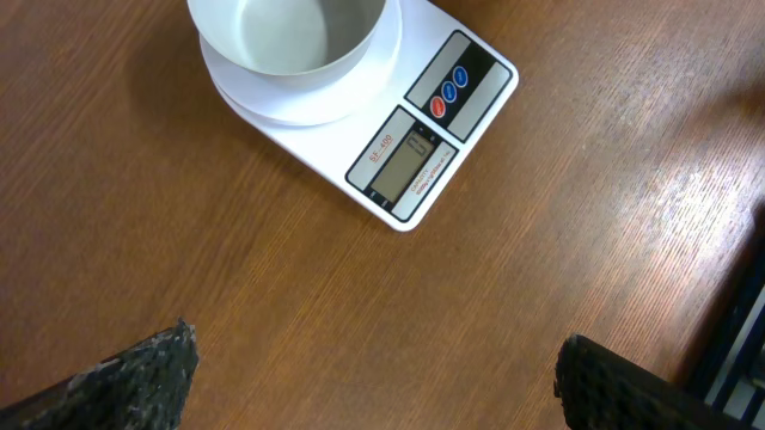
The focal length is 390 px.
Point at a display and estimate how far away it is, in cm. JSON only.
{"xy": [402, 167], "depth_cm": 27.9}
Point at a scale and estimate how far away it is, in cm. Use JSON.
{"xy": [384, 129], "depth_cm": 27.9}
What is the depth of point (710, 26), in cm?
31.2
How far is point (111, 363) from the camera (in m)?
0.072
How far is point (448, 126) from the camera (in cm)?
28.5
